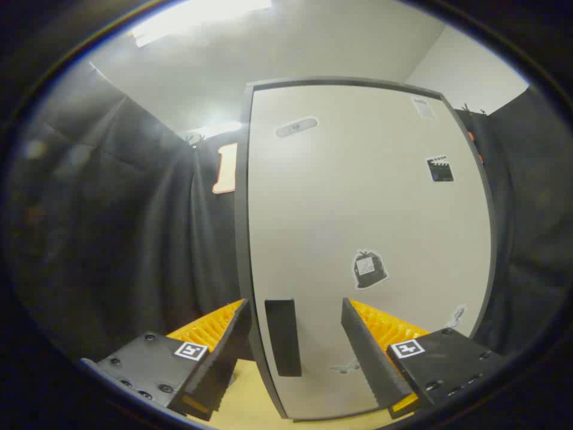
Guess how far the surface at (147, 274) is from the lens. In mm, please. 534 mm
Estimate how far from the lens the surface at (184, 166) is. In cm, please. 79.0 cm
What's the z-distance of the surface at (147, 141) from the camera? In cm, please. 54.3 cm
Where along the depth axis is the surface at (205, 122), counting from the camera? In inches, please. 54.8 in
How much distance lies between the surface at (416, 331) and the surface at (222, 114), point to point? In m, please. 1.791 m
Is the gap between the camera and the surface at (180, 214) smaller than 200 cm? Yes
